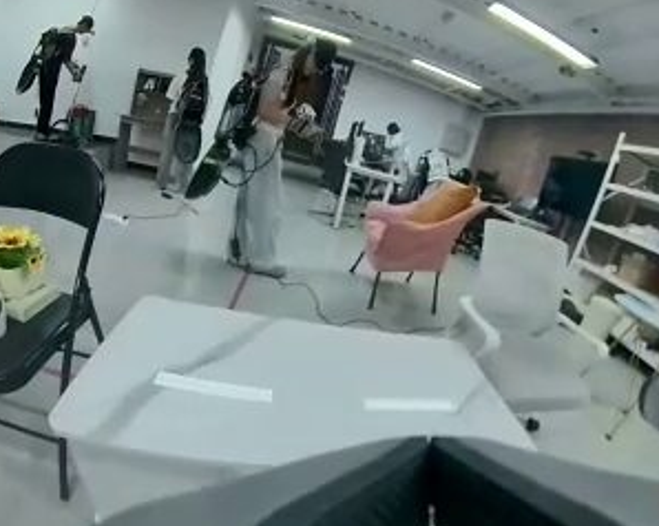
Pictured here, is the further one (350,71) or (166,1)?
(350,71)

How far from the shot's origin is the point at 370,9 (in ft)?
13.330

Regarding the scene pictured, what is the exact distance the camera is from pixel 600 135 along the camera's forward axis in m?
3.255

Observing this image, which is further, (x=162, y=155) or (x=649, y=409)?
(x=162, y=155)

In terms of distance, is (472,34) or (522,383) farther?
(472,34)

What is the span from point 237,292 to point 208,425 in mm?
1455

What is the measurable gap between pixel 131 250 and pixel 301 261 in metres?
1.206

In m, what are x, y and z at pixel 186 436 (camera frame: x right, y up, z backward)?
(-0.265, -0.301, -0.560)

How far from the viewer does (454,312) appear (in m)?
2.356

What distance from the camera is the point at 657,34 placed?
1.654 meters

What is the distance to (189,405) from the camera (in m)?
0.627

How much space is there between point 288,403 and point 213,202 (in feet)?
11.053

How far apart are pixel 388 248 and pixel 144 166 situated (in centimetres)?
384.0

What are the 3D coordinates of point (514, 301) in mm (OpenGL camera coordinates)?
(720, -156, -1170)

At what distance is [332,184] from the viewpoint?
3980 mm

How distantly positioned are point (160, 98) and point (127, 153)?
32.18 inches

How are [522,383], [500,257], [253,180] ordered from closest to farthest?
[522,383]
[500,257]
[253,180]

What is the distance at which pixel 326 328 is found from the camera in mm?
998

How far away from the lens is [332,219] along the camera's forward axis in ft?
13.597

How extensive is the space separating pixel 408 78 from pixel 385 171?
2407mm

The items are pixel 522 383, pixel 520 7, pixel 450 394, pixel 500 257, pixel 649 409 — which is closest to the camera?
pixel 649 409

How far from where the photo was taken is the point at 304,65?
182.5 centimetres

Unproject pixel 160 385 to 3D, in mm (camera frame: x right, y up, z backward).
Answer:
(-350, -241, -653)
